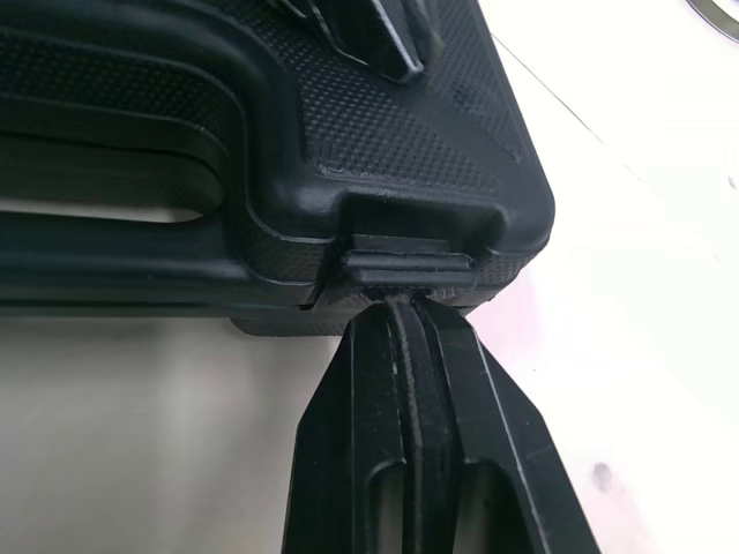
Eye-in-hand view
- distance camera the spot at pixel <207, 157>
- Its depth is about 10.1cm.
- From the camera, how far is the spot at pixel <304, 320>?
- It's roughly 10.4cm from the lens.
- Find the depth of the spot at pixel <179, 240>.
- 8.5cm.
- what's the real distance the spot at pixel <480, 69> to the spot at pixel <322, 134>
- That's roughly 5.5cm.
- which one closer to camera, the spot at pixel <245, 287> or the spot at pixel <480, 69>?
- The spot at pixel <245, 287> is closer.
